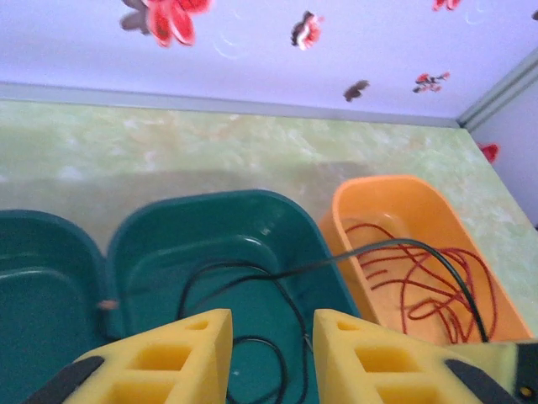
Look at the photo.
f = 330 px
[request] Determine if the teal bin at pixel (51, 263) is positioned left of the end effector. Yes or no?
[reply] yes
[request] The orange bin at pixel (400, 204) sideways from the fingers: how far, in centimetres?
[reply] The lateral move that lines the hand up with the orange bin at pixel (400, 204) is 14.8 cm to the right.
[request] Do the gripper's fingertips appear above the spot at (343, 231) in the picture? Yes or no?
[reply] No.
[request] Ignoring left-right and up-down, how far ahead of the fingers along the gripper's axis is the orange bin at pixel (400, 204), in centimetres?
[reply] Looking down the gripper's axis, the fingertips are behind the orange bin at pixel (400, 204) by 27.2 cm.
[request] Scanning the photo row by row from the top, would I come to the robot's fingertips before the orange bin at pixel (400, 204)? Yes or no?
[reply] No.
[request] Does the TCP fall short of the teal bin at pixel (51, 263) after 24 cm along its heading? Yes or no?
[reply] no
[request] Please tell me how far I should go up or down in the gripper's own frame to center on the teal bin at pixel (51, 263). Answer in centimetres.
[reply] The up/down move of the end effector in its own frame that lines it up with the teal bin at pixel (51, 263) is 7.7 cm down.
